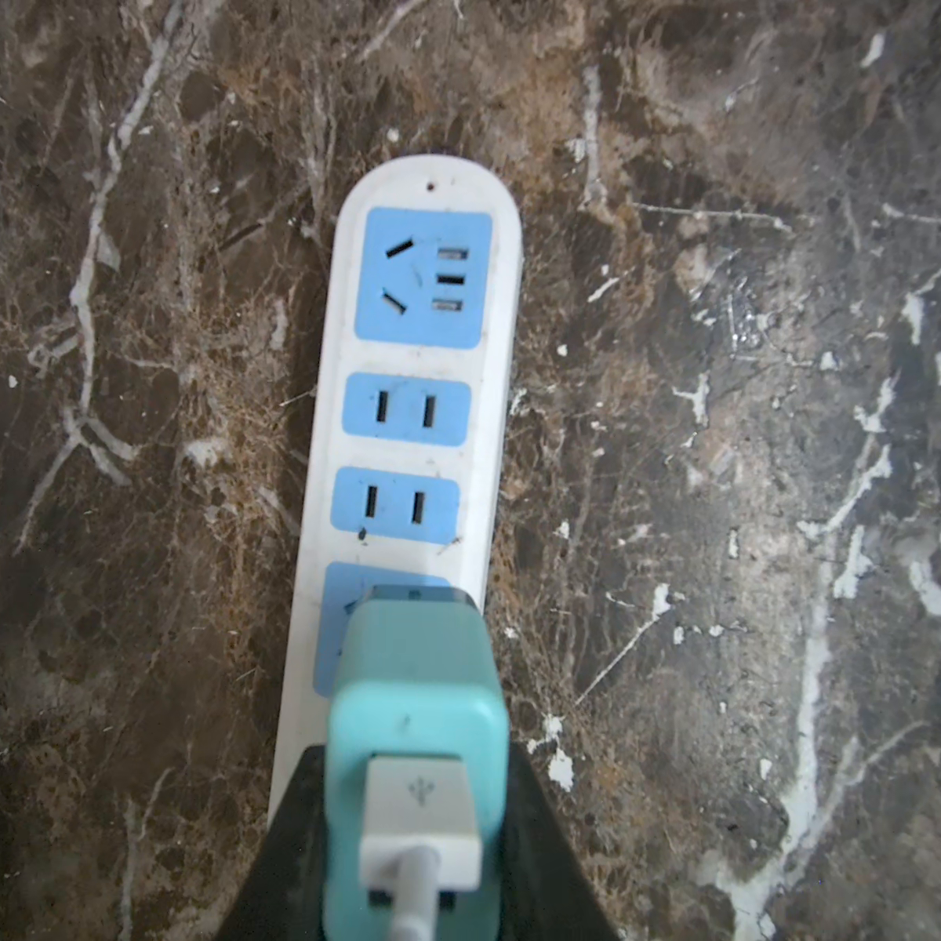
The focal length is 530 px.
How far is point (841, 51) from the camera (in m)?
0.154
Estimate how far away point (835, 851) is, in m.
0.149
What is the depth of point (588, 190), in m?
0.162
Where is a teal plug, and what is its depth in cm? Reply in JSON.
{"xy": [410, 677], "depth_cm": 7.2}
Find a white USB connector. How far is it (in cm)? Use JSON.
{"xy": [418, 824], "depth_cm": 6.0}
